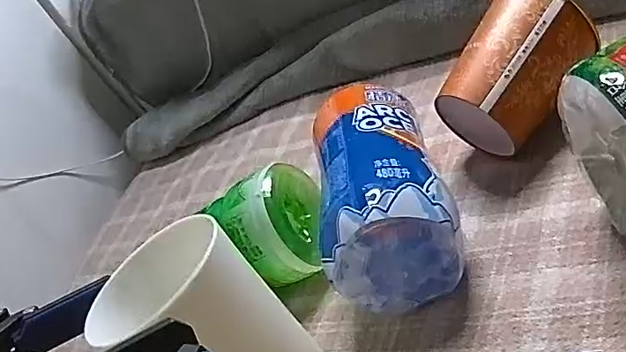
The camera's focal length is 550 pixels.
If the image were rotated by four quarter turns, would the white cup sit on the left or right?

left

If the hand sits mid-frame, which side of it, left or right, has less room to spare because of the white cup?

left

